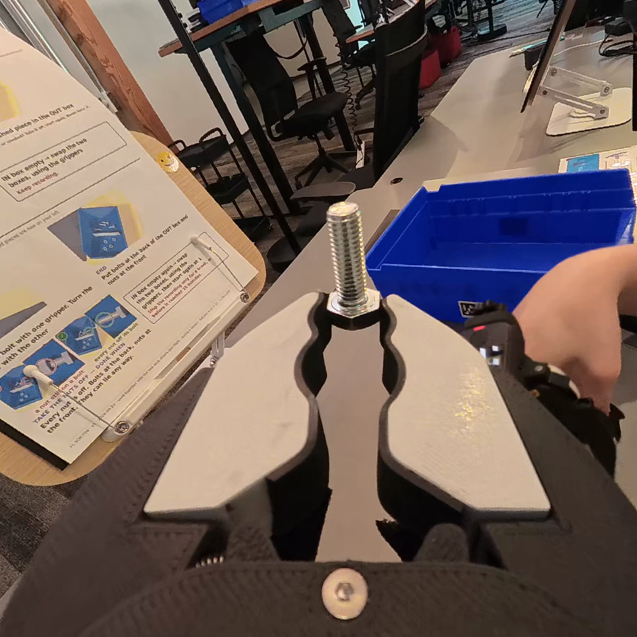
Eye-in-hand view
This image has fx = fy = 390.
Distance between the surface at column 176, row 193 and the surface at column 216, row 42 please
(in m) Round it.
~2.34 meters.

Is the surface at column 176, row 193 more distant from the camera than 0.3 meters? Return a boolean.
True

What distance is there between the surface at column 182, row 392 and the surface at column 365, row 324? (in m) Round it.
~0.06 meters.

What's the distance from my viewpoint to the surface at column 517, row 64? (in m) Round it.
~1.38 meters.

Need depth of the surface at column 365, row 324 from the camera. (in m) Round it.
~0.12 meters.

Guess how far the surface at column 182, row 392 is from the lens. (in m) Round it.
~0.09 meters.

